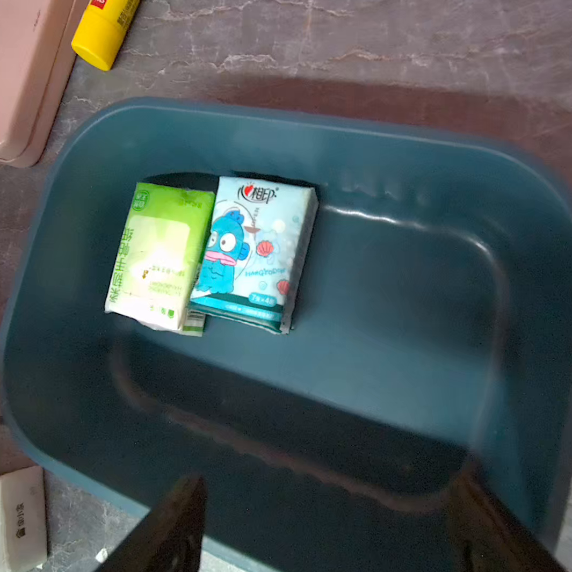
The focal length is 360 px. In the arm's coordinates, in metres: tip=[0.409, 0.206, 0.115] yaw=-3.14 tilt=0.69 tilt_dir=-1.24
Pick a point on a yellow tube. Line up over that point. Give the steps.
Yellow tube: pixel (108, 14)
Going straight down, the gripper lands at: (372, 432)
Error right in the image ~ -0.175 m
Error up in the image ~ 0.253 m
Image right, in the arm's axes = (cos(yaw), sin(yaw)) = (cos(-3.14), sin(-3.14)) = (-1.000, -0.002)
Image up, in the arm's axes = (-sin(yaw), cos(yaw)) = (0.002, -1.000)
Move = error right * image right + error up * image up = -0.175 * (-1.000, -0.002) + 0.253 * (0.002, -1.000) = (0.176, -0.253) m
New position = tip + move = (0.409, 0.206) + (0.176, -0.253) = (0.585, -0.047) m
Distance to move = sqrt(0.176**2 + (-0.253)**2) = 0.308 m
Lined up already (within 0.02 m)? 0.308 >= 0.02, so no
